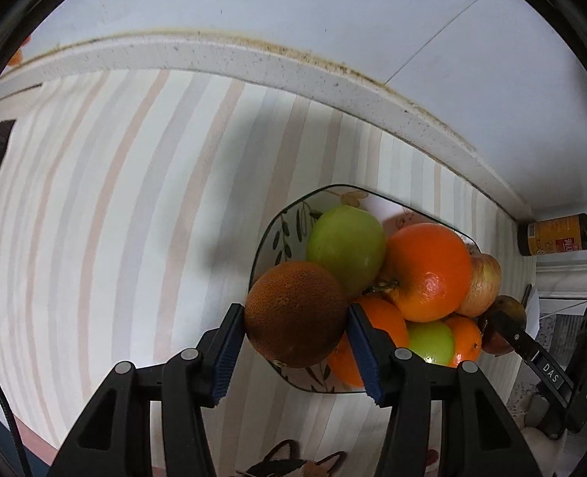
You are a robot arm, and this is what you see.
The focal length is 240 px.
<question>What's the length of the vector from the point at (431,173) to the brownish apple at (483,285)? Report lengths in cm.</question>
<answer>13.5 cm</answer>
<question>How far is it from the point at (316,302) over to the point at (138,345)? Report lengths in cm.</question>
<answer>14.3 cm</answer>
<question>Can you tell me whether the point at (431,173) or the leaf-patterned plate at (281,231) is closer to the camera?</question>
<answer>the leaf-patterned plate at (281,231)</answer>
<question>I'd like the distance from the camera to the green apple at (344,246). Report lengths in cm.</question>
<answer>12.8 cm</answer>
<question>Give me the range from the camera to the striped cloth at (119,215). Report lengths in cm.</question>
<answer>14.4 cm</answer>
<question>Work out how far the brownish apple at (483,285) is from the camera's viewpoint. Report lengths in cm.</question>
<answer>15.5 cm</answer>
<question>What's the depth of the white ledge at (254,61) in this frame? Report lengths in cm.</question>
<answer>15.7 cm</answer>
